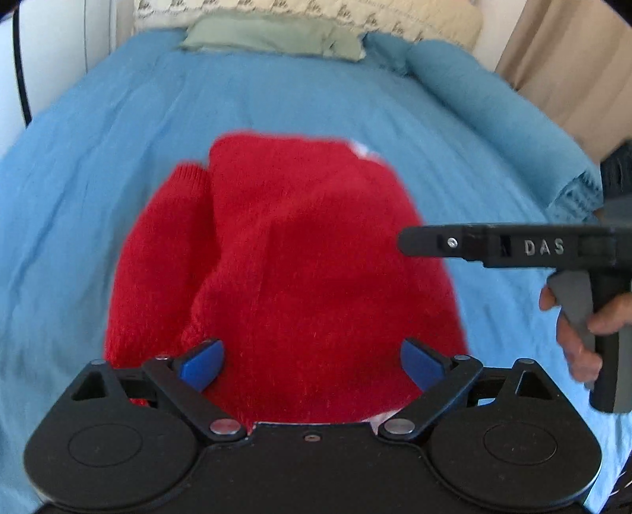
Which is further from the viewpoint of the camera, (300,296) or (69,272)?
(69,272)

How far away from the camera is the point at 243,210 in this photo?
0.224m

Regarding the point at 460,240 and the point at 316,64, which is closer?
the point at 460,240

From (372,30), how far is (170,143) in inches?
51.58

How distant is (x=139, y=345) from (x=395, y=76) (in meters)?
1.187

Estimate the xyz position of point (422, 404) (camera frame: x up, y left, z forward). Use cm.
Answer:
(-3.9, -2.8, 6.8)

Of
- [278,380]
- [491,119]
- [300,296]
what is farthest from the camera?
[491,119]

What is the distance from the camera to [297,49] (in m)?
0.857

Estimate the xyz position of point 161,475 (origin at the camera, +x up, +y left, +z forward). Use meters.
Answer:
(-0.041, 0.030, 0.039)

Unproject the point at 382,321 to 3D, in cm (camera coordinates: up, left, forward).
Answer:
(-3.9, -4.1, 17.4)

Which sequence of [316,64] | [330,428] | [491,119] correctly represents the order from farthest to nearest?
[316,64] > [491,119] > [330,428]

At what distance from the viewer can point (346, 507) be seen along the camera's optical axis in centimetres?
3.6

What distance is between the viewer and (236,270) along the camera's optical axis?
0.592ft

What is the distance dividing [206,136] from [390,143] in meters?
0.340

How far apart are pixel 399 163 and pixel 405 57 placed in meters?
0.880

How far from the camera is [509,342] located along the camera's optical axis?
0.970 ft

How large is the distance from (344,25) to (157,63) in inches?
37.14

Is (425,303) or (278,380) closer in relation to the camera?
(278,380)

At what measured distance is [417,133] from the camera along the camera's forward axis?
609mm

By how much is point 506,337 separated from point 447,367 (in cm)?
28.3

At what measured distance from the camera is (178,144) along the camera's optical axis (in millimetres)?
384

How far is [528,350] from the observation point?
0.968ft

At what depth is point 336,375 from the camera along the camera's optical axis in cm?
15.5
